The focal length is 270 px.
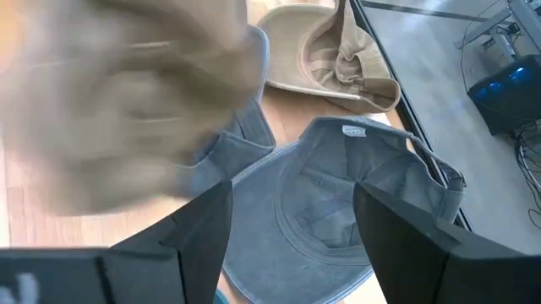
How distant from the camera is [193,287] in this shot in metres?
0.066

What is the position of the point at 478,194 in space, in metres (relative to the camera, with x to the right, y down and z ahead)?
(1.537, 0.316, 2.004)

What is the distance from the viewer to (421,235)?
6.6 centimetres

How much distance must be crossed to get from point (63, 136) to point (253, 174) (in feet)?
0.598

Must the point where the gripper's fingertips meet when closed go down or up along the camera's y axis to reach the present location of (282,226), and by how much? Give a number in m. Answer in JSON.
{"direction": "down", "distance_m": 0.066}

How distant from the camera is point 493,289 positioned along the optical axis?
0.048 meters

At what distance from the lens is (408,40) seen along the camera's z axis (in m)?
2.465

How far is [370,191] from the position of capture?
0.306ft

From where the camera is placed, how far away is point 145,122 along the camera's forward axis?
0.280 meters

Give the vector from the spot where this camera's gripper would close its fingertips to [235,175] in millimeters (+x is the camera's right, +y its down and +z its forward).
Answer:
(-46, 6, 173)

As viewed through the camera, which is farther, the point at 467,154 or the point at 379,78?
the point at 467,154

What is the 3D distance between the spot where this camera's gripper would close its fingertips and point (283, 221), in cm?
21.0

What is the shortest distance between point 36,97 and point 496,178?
2.821 metres

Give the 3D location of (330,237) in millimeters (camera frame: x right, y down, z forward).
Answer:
(72, 101, 321)

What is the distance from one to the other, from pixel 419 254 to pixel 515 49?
3.509 m

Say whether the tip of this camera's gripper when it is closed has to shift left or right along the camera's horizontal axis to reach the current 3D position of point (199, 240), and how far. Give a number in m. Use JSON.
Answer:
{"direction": "left", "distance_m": 0.028}

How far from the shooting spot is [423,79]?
91.08 inches

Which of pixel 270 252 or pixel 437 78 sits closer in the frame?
pixel 270 252

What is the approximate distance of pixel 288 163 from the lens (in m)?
0.309

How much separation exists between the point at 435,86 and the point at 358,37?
2310 mm

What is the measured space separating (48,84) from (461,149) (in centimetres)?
253.7

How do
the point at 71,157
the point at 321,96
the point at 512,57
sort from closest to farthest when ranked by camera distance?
the point at 71,157
the point at 321,96
the point at 512,57

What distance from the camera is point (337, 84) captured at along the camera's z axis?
17.30 inches

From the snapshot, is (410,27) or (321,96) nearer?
(321,96)

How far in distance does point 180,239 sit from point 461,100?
116.80 inches

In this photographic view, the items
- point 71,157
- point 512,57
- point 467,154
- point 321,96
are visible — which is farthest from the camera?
point 512,57

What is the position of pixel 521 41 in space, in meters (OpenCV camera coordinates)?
(2.330, -1.016, 2.514)
